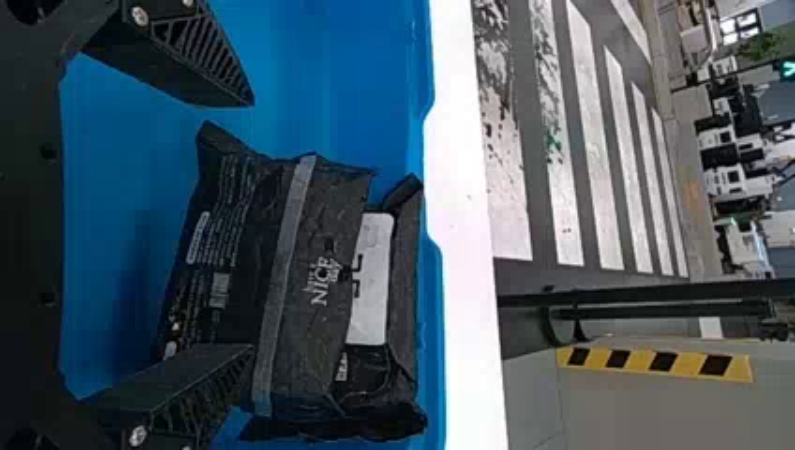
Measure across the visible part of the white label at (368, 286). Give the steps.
Real size ~ 6.3 cm
Edges: (365, 343), (374, 212)
Size in the image = sqrt((374 - 365)**2 + (343 - 212)**2) = 131 px
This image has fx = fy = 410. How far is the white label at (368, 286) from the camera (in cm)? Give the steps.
Depth = focal length * real size / size in the image = 410 * 6.3 / 131 = 19.7 cm
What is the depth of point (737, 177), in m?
6.61
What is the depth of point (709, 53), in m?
6.24
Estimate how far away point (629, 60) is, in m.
4.78
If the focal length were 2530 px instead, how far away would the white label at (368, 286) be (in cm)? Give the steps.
Depth = focal length * real size / size in the image = 2530 * 6.3 / 131 = 121.7 cm
